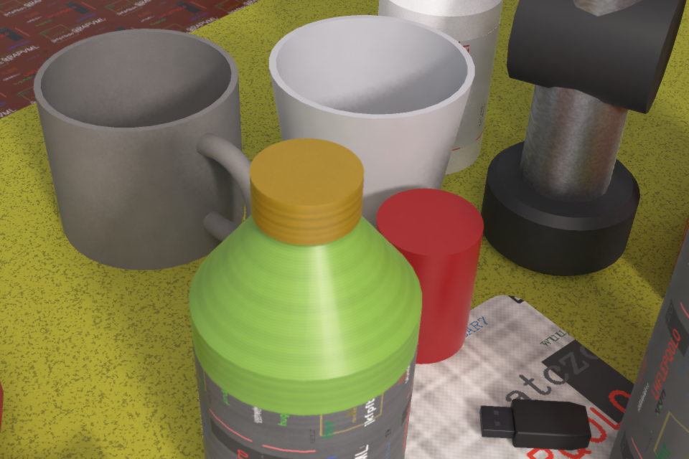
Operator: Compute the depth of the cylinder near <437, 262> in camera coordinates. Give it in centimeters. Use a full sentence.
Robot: The z-distance from the camera to the cylinder near <437, 262> is 34.9 cm.
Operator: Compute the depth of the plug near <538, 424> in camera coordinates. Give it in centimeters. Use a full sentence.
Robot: The z-distance from the camera to the plug near <538, 424> is 35.1 cm.
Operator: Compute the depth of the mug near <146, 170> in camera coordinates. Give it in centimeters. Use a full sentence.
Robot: The z-distance from the camera to the mug near <146, 170> is 39.2 cm.
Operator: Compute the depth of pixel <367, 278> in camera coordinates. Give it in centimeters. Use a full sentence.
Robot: The z-distance from the camera to pixel <367, 278> is 25.0 cm.
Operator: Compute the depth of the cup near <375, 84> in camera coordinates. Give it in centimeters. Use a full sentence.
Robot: The z-distance from the camera to the cup near <375, 84> is 43.9 cm.
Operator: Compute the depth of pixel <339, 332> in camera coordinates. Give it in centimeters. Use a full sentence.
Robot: The z-distance from the camera to pixel <339, 332> is 24.6 cm.
